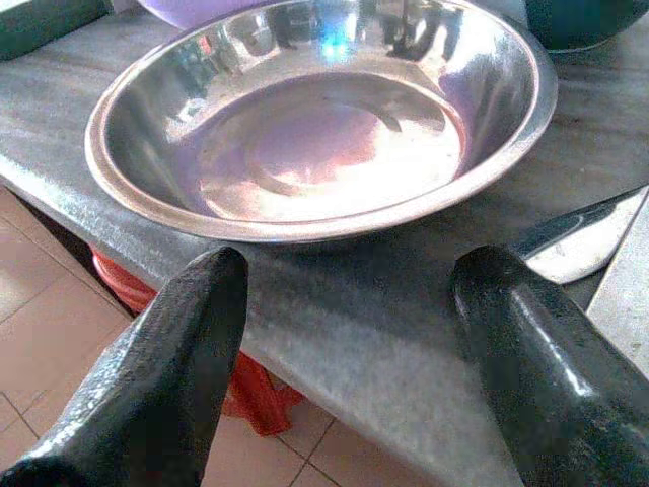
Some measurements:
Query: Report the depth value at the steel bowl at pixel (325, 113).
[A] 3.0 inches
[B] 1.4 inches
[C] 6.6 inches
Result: C
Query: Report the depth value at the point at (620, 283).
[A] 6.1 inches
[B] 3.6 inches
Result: B
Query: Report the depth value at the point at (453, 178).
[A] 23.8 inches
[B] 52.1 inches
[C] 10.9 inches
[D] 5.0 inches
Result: D
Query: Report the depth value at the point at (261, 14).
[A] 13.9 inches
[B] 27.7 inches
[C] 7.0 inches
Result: C
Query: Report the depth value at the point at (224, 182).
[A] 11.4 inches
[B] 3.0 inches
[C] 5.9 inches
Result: C
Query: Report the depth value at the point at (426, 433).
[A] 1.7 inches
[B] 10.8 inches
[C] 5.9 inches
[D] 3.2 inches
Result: D
